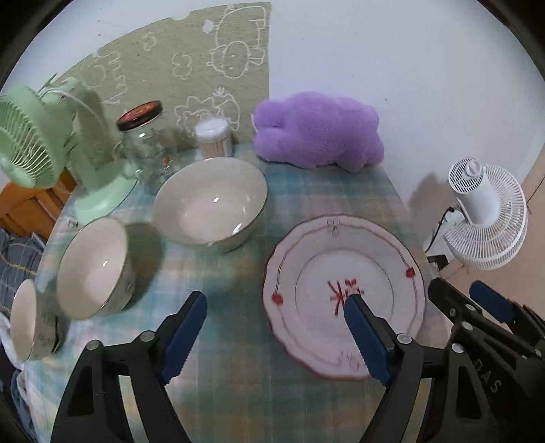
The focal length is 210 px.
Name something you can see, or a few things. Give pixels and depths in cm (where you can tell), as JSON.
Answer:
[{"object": "green desk fan", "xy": [31, 147]}, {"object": "smaller bowl", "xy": [95, 269], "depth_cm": 20.0}, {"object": "scalloped plate", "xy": [344, 293]}, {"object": "purple plush toy", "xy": [317, 131], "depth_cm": 28.5}, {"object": "glass jar", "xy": [146, 143]}, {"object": "blue-green checked tablecloth", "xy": [238, 392], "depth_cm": 16.0}]

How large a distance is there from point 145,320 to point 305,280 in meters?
0.189

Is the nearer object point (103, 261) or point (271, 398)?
point (271, 398)

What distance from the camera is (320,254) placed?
0.236m

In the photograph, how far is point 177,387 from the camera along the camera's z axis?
0.512 ft

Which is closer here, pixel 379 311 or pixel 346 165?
pixel 379 311

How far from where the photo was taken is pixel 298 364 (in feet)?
0.580

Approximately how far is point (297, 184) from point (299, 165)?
0.123 ft

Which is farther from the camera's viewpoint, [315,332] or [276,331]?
[315,332]

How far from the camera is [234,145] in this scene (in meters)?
0.376

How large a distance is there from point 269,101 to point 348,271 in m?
0.289

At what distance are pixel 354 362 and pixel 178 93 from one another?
462mm

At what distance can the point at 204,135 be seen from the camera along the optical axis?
0.928ft

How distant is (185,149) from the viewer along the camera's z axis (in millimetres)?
376

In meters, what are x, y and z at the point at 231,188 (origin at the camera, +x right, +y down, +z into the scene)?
(-0.052, -0.059, 0.244)

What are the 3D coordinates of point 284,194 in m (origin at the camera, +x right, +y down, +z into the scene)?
(0.014, -0.062, 0.300)

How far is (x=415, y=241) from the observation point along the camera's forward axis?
0.255 m

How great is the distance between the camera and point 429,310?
0.198 meters
